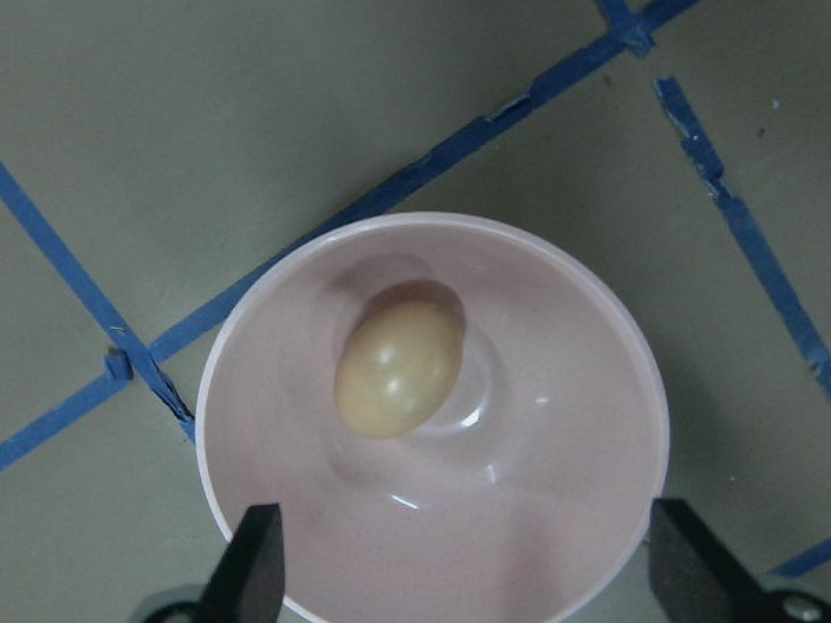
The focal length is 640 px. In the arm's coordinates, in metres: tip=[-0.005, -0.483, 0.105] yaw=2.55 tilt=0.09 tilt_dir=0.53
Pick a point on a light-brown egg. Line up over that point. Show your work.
Light-brown egg: at (398, 369)
Where the gripper would land: (451, 387)
Offset right in the picture ≈ -0.019 m
Offset up in the picture ≈ 0.016 m
Picture right, in the arm's axes = (cos(yaw), sin(yaw)) = (cos(2.55), sin(2.55)) = (-0.830, 0.558)
Picture up, in the arm's axes = (-sin(yaw), cos(yaw)) = (-0.558, -0.830)
Move = offset right * picture right + offset up * picture up = -0.019 * (-0.830, 0.558) + 0.016 * (-0.558, -0.830) = (0.007, -0.024) m
Goal = tip + move = (-0.005, -0.483) + (0.007, -0.024) = (0.002, -0.507) m
Length of the move = sqrt(0.007^2 + (-0.024)^2) = 0.025 m
Lined up before the move (within 0.02 m)? 0.025 >= 0.02, so no
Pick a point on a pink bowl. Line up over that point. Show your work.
Pink bowl: at (575, 511)
Where the gripper would land: (451, 387)
Offset right in the picture ≈ 0.044 m
Offset up in the picture ≈ -0.035 m
Picture right, in the arm's axes = (cos(yaw), sin(yaw)) = (cos(2.55), sin(2.55)) = (-0.830, 0.558)
Picture up, in the arm's axes = (-sin(yaw), cos(yaw)) = (-0.558, -0.830)
Move = offset right * picture right + offset up * picture up = 0.044 * (-0.830, 0.558) + (-0.035) * (-0.558, -0.830) = (-0.017, 0.054) m
Goal = tip + move = (-0.005, -0.483) + (-0.017, 0.054) = (-0.022, -0.429) m
Length of the move = sqrt((-0.017)^2 + 0.054^2) = 0.057 m
Lined up before the move (within 0.02 m)? 0.057 >= 0.02, so no
